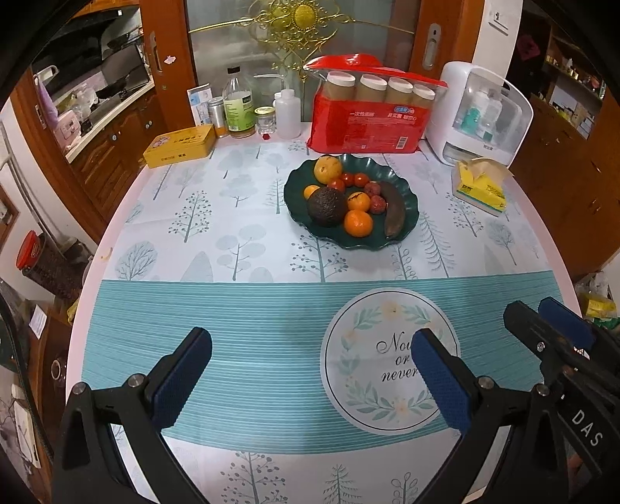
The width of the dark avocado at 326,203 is 6.0 cm.
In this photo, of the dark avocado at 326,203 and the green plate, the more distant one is the green plate.
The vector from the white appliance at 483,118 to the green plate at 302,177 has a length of 53.3 cm.
